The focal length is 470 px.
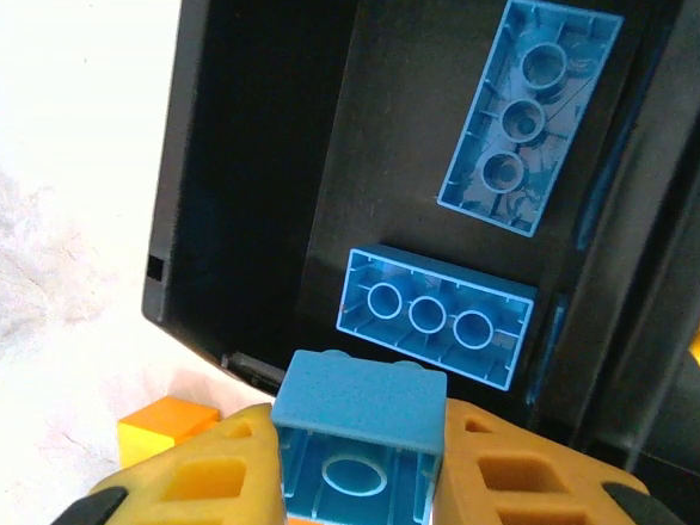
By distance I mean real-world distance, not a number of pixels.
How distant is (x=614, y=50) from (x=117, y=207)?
0.782 feet

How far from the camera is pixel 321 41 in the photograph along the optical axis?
0.166 meters

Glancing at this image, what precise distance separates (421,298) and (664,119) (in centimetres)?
9.1

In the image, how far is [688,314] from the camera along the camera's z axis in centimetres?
8.1

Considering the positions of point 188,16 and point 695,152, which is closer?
point 695,152

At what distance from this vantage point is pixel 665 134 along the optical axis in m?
0.080

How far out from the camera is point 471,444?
0.074 metres

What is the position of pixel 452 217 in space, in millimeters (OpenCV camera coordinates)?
(38, -17, 173)

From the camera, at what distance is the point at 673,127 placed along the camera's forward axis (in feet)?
0.261

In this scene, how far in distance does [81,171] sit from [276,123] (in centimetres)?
16.4

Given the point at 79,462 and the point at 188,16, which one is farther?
the point at 79,462

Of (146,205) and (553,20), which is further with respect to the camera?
(146,205)

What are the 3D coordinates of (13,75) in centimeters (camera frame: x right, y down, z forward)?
(-19.9, -11.1, 27.5)

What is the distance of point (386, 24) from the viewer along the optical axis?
0.173 metres

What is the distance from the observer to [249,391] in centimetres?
23.2

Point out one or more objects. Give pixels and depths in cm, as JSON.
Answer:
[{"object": "crosswise blue brick", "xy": [436, 315], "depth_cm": 16.3}, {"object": "small blue brick", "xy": [358, 452], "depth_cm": 8.3}, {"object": "slanted blue brick", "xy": [532, 113], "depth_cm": 13.9}]

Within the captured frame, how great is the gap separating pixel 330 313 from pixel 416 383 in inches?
4.66

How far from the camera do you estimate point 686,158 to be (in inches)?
3.15
